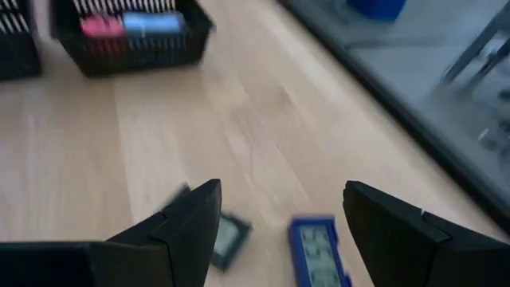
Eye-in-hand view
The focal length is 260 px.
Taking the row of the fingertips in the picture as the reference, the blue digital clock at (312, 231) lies below it.
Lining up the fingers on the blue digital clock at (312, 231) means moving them 1.2 inches to the right and 2.7 inches down.
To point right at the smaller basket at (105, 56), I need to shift 6.4 inches to the left and 1.9 inches up.
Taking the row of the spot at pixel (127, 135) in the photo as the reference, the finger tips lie below it.
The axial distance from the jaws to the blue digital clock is 2.2 inches.
